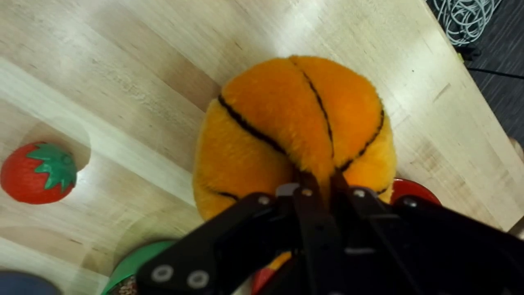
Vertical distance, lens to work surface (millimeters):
253
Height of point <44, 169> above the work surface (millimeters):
39
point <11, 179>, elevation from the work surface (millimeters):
39
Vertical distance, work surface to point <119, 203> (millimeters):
0
